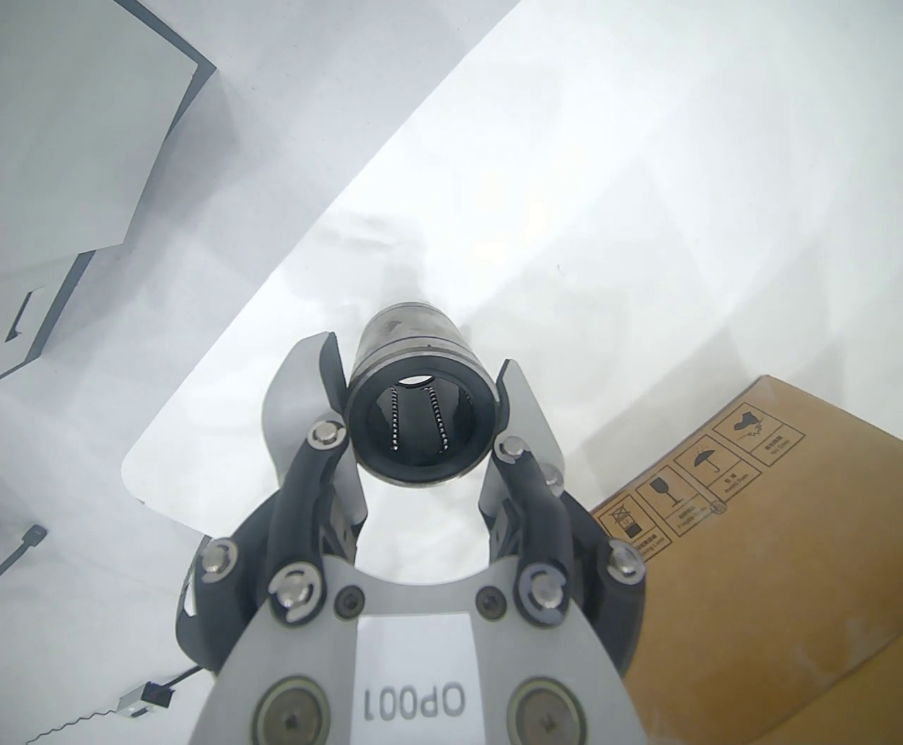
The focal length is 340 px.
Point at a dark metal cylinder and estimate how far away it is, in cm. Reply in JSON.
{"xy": [421, 410], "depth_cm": 13.1}
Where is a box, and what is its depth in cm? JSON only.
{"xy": [766, 528], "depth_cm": 19.5}
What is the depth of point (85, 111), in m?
0.355
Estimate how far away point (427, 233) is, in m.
0.170
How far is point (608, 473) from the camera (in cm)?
26.9
